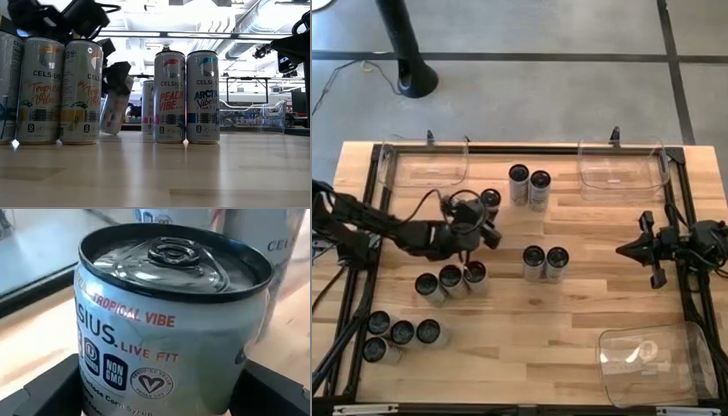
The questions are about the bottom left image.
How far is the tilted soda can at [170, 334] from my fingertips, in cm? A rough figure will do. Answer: ~5 cm
